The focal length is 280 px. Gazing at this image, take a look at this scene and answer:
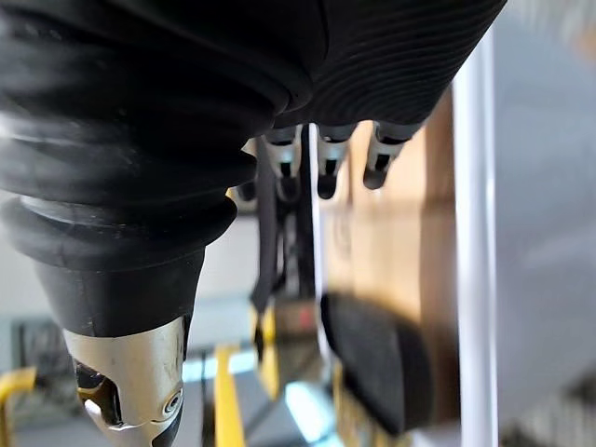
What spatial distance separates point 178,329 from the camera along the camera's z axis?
0.243ft

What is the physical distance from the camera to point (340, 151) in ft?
0.53

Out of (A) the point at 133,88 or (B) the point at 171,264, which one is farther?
(B) the point at 171,264

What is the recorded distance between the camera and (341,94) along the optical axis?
7.8 cm

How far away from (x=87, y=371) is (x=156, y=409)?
0.03 m

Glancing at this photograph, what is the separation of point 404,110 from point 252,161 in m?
0.05

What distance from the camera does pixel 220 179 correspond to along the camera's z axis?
5.9cm

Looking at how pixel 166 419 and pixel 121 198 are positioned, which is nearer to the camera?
pixel 121 198

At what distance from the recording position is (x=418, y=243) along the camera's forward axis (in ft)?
1.03

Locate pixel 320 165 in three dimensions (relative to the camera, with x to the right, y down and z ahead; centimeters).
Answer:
(1.9, -4.4, 17.8)

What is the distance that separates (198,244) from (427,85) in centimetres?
7.5

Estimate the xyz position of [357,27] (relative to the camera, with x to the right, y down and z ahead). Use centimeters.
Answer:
(1.3, -4.0, 5.5)

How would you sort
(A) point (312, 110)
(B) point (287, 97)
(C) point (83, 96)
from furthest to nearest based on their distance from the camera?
(A) point (312, 110) > (B) point (287, 97) > (C) point (83, 96)

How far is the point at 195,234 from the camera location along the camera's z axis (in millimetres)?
61

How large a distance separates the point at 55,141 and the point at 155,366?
2.26 inches

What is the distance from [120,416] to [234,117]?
0.272 feet

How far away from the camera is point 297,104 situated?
0.07m

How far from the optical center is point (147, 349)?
69mm

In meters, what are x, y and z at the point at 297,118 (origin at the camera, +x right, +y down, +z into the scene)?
(0.002, -0.038, 0.092)

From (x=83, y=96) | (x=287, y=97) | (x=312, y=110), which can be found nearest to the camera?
(x=83, y=96)

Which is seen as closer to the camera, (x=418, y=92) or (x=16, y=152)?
(x=16, y=152)

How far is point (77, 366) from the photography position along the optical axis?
0.222 feet

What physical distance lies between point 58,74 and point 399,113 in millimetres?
87
